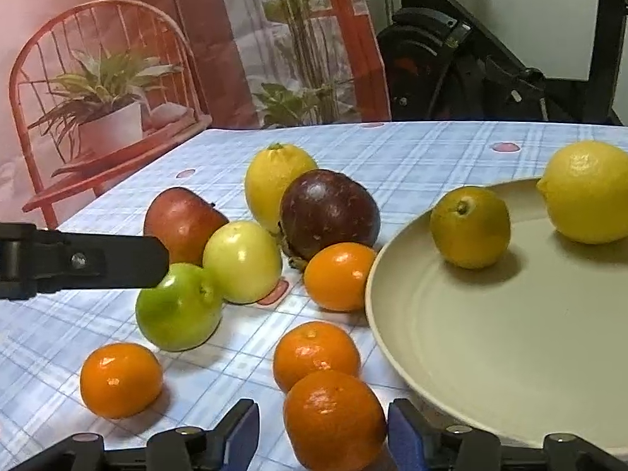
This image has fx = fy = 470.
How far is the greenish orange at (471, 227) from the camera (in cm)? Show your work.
Real size ≈ 4.2 cm
Edges: (457, 188), (486, 267)
Size in pixels = √((486 - 457)² + (267 - 188)²) = 84 px
Distance from the camera = focal length × real size / size in pixels = 470 × 4.2 / 84 = 23.5 cm
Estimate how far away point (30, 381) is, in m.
0.248
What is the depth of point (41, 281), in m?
0.116
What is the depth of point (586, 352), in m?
0.172
